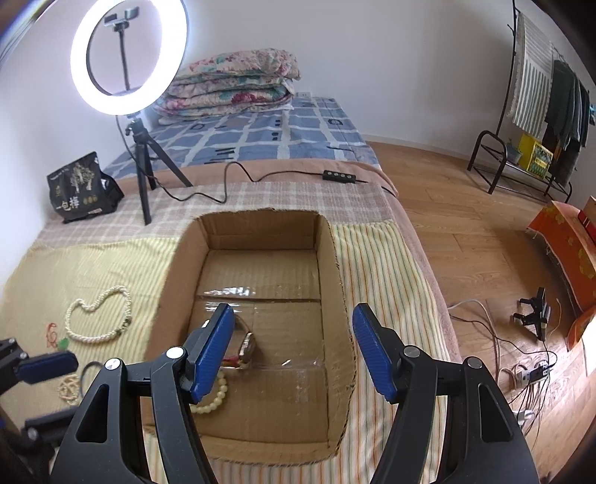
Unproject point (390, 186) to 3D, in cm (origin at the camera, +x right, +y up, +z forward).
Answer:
(21.7, 13.7, 46.9)

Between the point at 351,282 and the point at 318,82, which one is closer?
the point at 351,282

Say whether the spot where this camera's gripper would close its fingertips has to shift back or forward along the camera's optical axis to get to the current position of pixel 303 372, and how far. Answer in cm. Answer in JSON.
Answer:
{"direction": "forward", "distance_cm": 7.1}

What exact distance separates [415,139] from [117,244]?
6.053 feet

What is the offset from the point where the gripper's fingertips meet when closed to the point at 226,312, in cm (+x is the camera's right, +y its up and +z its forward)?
(-3.4, 0.5, -2.3)

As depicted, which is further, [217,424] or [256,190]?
[256,190]

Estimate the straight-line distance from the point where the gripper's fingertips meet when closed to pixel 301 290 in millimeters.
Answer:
137

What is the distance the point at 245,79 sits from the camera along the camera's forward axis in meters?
0.806

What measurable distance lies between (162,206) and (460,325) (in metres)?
0.856

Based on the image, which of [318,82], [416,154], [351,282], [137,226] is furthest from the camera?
[416,154]

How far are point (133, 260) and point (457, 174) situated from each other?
1.749m

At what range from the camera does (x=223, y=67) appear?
0.732 meters

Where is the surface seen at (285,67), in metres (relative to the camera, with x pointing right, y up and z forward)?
(-0.036, 0.777, 0.762)

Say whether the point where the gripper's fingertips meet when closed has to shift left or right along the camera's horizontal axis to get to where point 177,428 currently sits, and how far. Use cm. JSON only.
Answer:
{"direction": "left", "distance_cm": 3.1}

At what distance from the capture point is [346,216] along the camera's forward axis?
14.63 inches

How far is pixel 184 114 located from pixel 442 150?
1.818 meters

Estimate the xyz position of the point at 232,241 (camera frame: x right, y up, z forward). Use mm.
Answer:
(-81, 9, 302)

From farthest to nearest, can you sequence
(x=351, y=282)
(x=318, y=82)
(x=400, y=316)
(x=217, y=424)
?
1. (x=318, y=82)
2. (x=351, y=282)
3. (x=400, y=316)
4. (x=217, y=424)

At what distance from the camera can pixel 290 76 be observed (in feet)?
2.667

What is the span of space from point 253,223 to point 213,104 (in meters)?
0.937

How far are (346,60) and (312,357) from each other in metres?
1.578

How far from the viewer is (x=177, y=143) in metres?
0.677

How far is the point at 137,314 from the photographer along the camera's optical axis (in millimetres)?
243

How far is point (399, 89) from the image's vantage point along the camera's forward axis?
3.812 ft

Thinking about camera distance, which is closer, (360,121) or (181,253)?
(181,253)

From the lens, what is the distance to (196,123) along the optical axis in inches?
33.97

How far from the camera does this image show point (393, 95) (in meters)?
1.199
